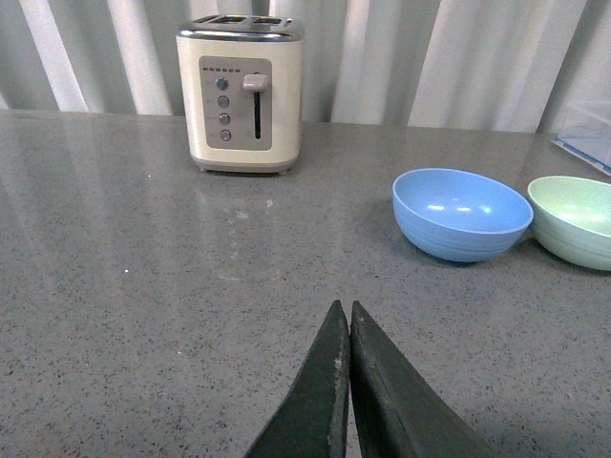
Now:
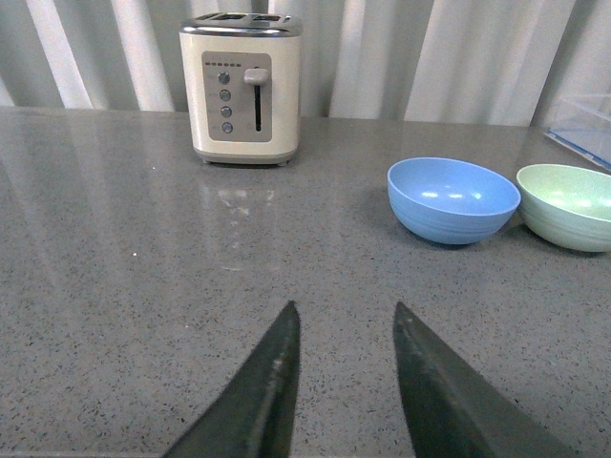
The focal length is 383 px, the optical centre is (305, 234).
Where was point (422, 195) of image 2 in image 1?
[428, 208]
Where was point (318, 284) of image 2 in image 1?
[319, 306]
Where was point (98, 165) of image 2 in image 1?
[92, 172]
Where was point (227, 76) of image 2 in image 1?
[226, 82]
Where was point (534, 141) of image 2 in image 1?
[541, 149]
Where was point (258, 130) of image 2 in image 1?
[257, 138]
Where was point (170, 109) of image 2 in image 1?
[167, 112]
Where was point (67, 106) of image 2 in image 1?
[62, 109]
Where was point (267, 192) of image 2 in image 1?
[267, 202]
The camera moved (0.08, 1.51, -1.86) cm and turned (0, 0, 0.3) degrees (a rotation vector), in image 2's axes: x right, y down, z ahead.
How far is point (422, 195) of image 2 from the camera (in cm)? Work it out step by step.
Same point in image 1: (428, 208)
Lens distortion: small
Corrected for the turn = (428, 208) rotated by (0, 0, -0.3) degrees = (428, 207)
Disparity in y = 207 - 195 = 12 px
Pixels from centre = 207 - 234 = -27 px
Depth = (focal length * move down - pixels from centre * move ahead) / disparity = (383 * 1.51 - (-27) * (-1.86)) / 12 = (578.33 - 50.22) / 12 = 528.11 / 12 = 44.0 cm
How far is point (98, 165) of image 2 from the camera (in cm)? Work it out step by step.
Same point in image 1: (92, 172)
Lens distortion: small
Corrected for the turn = (92, 172) rotated by (0, 0, -0.3) degrees = (92, 173)
Disparity in y = 173 - 165 = 8 px, too small to triangulate
Estimated depth ≈ 53.8 cm
